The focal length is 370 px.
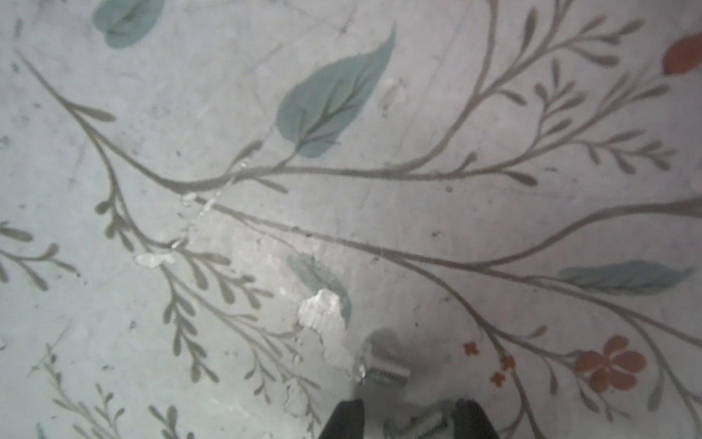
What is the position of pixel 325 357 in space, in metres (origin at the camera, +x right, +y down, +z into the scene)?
(-0.006, 0.034, 0.100)

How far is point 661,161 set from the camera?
0.070m

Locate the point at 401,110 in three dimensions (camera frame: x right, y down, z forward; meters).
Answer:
(0.012, -0.022, 0.080)

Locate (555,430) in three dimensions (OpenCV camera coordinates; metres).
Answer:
(0.055, 0.052, 0.091)

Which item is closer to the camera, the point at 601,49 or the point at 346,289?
the point at 601,49

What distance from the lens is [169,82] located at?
91mm

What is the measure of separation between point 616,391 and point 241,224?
0.335ft

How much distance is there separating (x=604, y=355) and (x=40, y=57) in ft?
0.491

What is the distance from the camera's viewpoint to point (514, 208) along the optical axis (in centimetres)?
7.9

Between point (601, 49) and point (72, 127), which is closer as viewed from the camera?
point (601, 49)

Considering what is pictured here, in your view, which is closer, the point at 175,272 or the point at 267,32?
the point at 267,32

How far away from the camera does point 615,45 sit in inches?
2.63

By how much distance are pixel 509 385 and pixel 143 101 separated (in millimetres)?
110

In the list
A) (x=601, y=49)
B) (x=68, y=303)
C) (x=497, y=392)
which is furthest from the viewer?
(x=68, y=303)

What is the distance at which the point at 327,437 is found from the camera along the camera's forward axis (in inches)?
3.25

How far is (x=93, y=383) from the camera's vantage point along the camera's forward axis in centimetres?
11.9

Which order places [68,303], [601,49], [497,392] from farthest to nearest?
1. [68,303]
2. [497,392]
3. [601,49]

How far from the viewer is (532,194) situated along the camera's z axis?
0.255 feet

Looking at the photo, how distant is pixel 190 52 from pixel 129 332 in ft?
0.236

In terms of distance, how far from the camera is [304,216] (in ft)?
0.300

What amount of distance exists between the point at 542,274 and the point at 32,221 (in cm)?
13.0

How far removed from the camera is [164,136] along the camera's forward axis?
9.4cm

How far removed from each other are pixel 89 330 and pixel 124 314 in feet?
0.041
